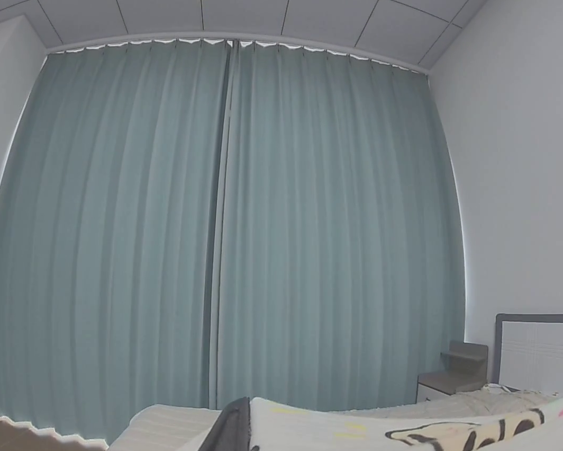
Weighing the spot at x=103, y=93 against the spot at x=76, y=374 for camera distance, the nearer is the spot at x=76, y=374.
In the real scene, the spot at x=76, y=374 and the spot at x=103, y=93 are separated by 1.91 metres, point to point.
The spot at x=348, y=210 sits 1.71 metres from the camera.
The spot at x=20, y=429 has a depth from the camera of 0.97 metres.
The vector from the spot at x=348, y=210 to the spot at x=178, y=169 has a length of 1.07 metres.
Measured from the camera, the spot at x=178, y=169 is 1.58 metres away.
